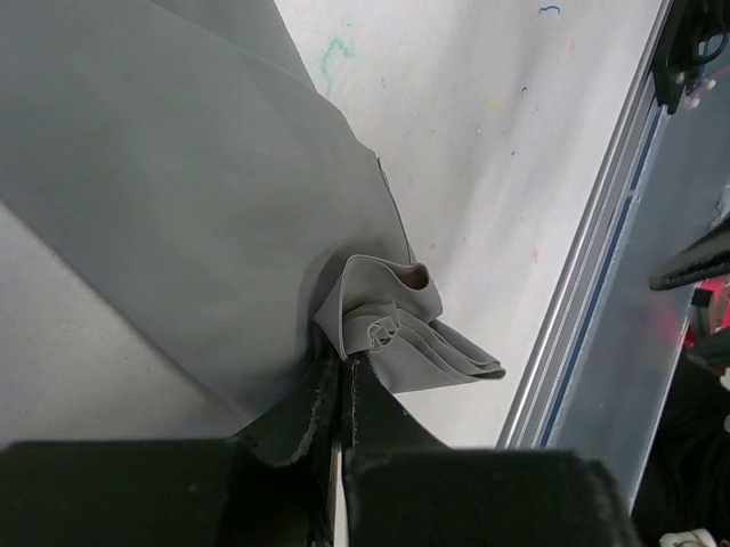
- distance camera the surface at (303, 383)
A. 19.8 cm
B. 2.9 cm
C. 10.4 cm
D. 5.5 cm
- C. 10.4 cm
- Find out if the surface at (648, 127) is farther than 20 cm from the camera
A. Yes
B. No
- A. Yes
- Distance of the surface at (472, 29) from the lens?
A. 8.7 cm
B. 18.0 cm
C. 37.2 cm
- B. 18.0 cm
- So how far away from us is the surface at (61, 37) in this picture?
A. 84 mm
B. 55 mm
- A. 84 mm
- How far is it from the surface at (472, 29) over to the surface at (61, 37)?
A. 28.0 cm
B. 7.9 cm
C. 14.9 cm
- C. 14.9 cm
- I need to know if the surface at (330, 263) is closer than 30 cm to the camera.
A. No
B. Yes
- B. Yes
